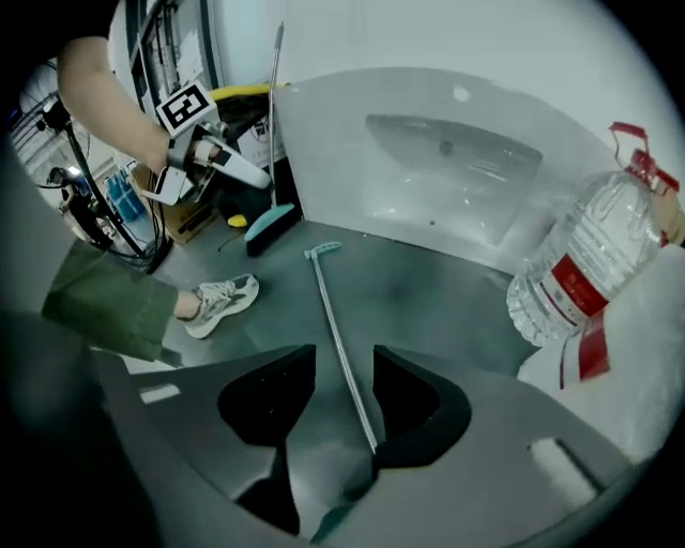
Prompt: is the spot at 286,283 more distant from the lens than the white basin @ 450,160
Reply YES or NO.
Response: YES

Prompt: 18 centimetres: is the handle @ 333,321 farther than that from the camera? Reply YES or NO.
Response: YES

Prompt: In this picture, how far from the camera is the spot at 393,305? Round it. Don't use digits.
Response: Forty-one centimetres

Prompt: How far does the spot at 434,145 lie from the point of view of this shot? Round it. Don't use digits.
Response: Thirty centimetres

